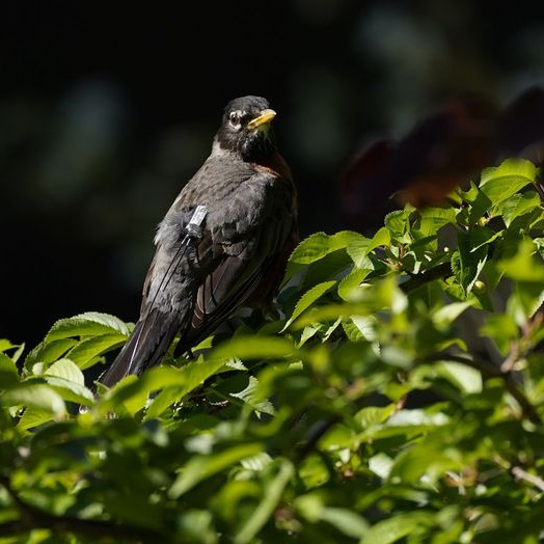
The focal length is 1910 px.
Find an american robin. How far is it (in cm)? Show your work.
Position in the image: (216, 242)
Edge pixels: (110, 385), (274, 113)
Size in the image = √((274 − 110)² + (385 − 113)²) = 318 px
Actual size ≈ 21.0 cm
Distance = focal length × actual size / size in the image = 1910 × 21.0 / 318 = 126.1 cm
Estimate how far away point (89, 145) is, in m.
1.565
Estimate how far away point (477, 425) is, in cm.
67.6
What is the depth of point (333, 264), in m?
0.884
